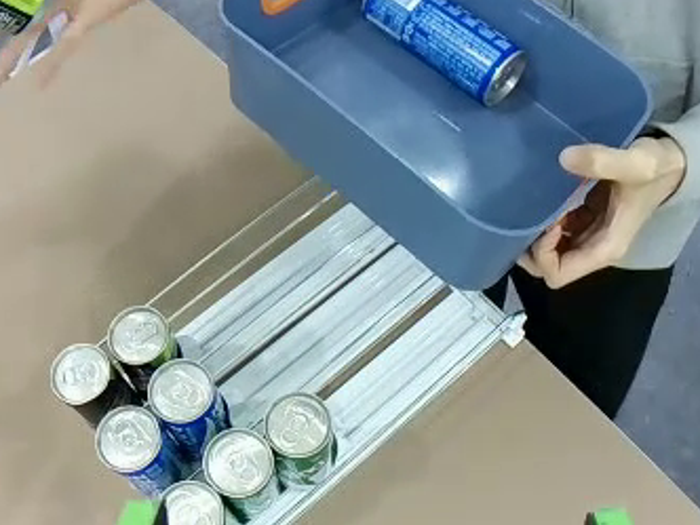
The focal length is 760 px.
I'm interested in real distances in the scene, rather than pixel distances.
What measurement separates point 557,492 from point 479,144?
13.07 inches

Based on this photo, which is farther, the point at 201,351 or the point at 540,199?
the point at 201,351

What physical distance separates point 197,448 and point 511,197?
12.41 inches

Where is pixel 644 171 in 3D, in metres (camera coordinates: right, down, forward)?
(0.188, -0.060, 0.460)

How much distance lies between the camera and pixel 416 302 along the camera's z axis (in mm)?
748

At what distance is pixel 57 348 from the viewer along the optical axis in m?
0.726

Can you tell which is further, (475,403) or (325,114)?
(475,403)

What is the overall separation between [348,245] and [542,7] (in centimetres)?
33.3

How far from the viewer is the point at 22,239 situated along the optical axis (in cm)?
78.5

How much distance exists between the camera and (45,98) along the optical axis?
0.879 m

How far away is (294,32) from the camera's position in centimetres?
60.1

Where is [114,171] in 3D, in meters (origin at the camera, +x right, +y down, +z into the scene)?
(-0.265, -0.104, 0.826)

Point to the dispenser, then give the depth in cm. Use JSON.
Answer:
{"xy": [323, 315], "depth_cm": 74.2}

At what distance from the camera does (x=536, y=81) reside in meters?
0.581

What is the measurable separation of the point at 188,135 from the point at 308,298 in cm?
25.3

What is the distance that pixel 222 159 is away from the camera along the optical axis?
0.836 metres

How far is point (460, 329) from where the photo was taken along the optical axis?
736 mm

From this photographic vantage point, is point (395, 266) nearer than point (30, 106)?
Yes
